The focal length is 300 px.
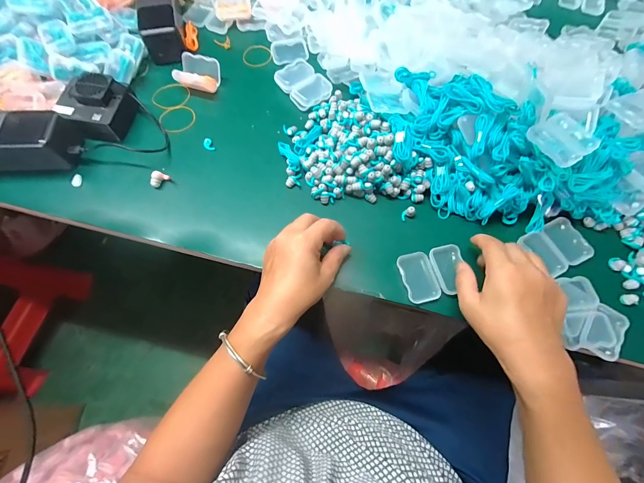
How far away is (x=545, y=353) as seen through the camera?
24.8 centimetres

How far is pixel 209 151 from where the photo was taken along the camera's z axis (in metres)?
0.401

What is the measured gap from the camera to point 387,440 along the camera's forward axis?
1.122 feet

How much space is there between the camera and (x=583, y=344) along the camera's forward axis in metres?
0.316

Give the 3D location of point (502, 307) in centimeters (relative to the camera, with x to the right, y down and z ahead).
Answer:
(15.8, 5.8, 26.5)

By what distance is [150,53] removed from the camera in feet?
1.442

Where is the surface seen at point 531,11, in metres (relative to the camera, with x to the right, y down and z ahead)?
(0.370, -0.406, 0.536)

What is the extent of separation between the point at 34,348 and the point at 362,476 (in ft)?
3.605

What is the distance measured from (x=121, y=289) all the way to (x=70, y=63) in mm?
774

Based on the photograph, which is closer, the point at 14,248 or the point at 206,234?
the point at 206,234

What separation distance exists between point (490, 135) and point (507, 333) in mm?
218

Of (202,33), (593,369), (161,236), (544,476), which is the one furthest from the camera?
(593,369)

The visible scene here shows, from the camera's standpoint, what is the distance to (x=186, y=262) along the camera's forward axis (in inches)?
37.77

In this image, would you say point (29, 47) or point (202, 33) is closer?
point (29, 47)

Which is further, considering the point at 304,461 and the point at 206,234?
the point at 206,234

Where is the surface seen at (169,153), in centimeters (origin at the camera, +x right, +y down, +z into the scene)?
(-20.2, -11.6, 40.1)

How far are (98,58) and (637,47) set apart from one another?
759 mm

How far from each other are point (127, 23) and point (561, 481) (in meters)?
0.741

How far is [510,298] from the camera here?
0.864ft

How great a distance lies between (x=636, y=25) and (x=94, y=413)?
5.121 feet

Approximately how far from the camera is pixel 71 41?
1.323 ft

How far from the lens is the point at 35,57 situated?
1.295ft

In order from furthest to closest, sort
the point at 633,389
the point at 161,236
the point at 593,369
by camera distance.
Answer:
the point at 593,369
the point at 633,389
the point at 161,236
